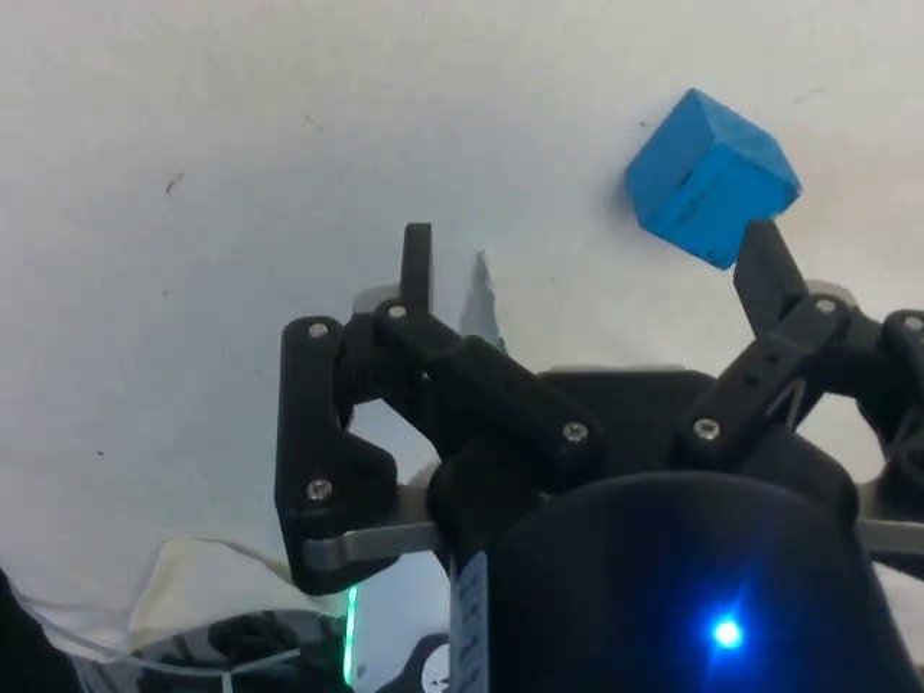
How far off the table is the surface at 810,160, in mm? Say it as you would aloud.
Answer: zero millimetres
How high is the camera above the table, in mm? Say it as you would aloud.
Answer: three hundred seventy-nine millimetres
